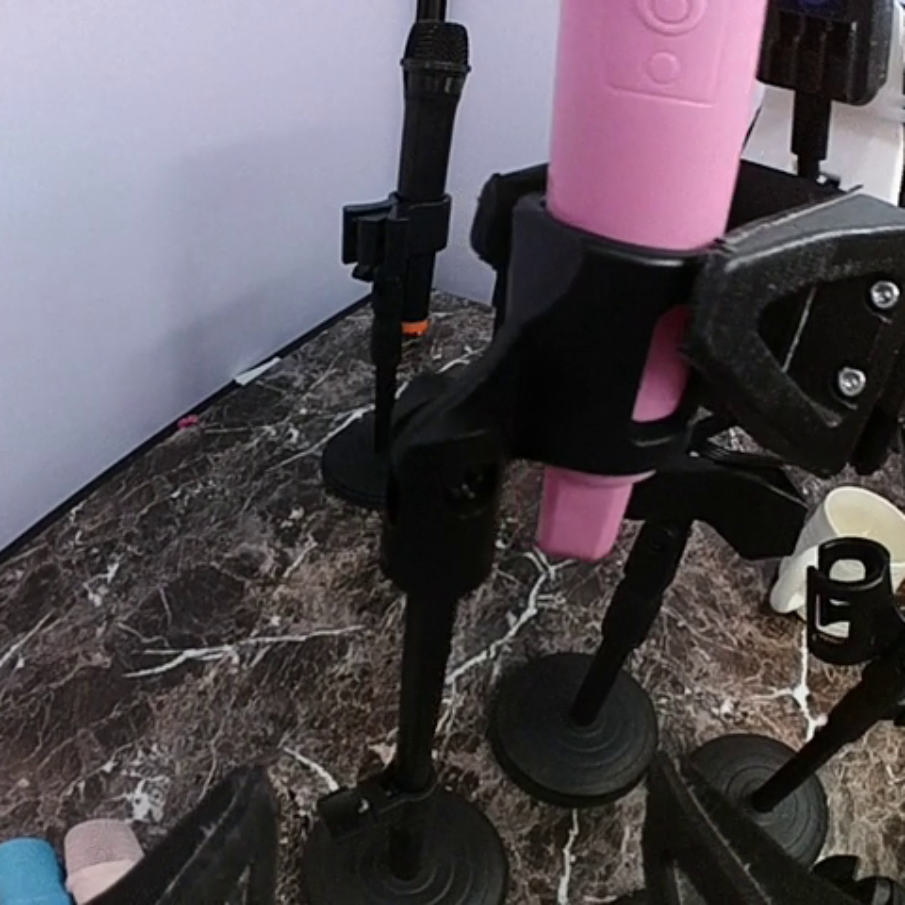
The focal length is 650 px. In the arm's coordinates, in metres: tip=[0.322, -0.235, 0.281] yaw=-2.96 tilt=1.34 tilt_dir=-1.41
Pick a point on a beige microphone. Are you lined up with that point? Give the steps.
Beige microphone: pixel (104, 849)
Spot straight below the gripper: below the picture
Gap right in the picture: about -0.160 m
Gap up in the picture: about 0.040 m
Picture right, in the arm's axes = (cos(yaw), sin(yaw)) = (cos(-2.96), sin(-2.96)) = (-0.984, -0.181)
Picture up, in the arm's axes = (-sin(yaw), cos(yaw)) = (0.181, -0.984)
Move = gap right * picture right + gap up * picture up = -0.160 * (-0.984, -0.181) + 0.040 * (0.181, -0.984) = (0.165, -0.010) m
New position = tip + move = (0.322, -0.235) + (0.165, -0.010) = (0.487, -0.245) m
Length of the move = sqrt(0.165^2 + (-0.010)^2) = 0.165 m
Lined up (within 0.02 m)? 0.165 >= 0.02, so no
